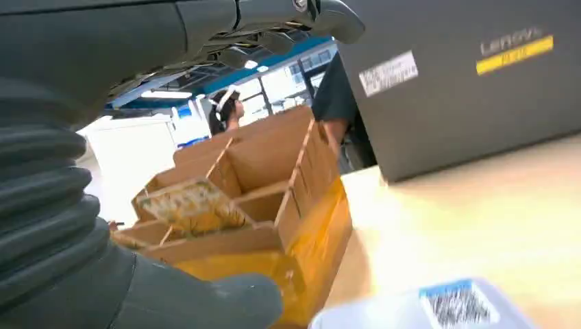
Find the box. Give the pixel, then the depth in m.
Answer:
(311, 229), 0.210 m

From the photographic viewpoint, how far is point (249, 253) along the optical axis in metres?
0.179

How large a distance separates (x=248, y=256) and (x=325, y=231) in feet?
0.238

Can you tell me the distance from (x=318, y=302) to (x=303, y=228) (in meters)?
0.049

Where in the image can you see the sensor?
(438, 309)

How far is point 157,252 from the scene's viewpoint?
0.208 m

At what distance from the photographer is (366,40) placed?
1.138ft

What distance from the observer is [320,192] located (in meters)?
0.249

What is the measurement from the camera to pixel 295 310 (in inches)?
6.85

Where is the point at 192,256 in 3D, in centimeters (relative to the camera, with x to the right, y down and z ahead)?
(-7.1, 5.8, 19.8)

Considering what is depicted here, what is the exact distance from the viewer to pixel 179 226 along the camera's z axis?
189 mm

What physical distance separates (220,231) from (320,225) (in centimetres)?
8.0

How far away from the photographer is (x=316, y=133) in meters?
0.271

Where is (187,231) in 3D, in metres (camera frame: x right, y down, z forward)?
(-0.071, 0.040, 0.191)

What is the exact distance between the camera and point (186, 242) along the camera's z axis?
19.4 cm
